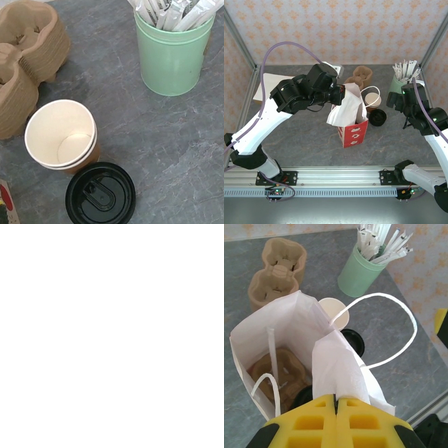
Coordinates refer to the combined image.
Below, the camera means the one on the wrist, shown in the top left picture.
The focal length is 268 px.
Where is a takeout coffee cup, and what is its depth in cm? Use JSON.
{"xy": [61, 138], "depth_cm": 40.6}
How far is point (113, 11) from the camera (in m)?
0.559
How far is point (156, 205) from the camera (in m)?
0.385
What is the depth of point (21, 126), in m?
0.404
